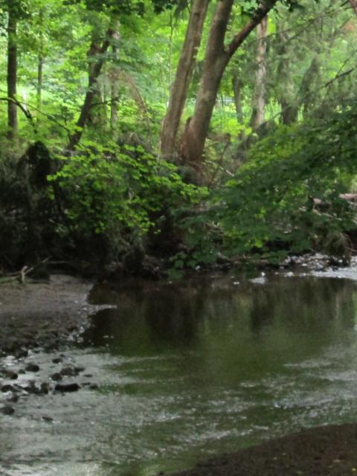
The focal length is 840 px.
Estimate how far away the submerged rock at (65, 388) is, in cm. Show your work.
Edge pixels: (53, 388), (81, 387)
Actual span: about 35.6 cm
Apparent span = sqrt((81 - 53)^2 + (388 - 387)^2) = 28 px
Distance = focal length * actual span / apparent span = 840 * 35.6 / 28 = 1068.0 cm
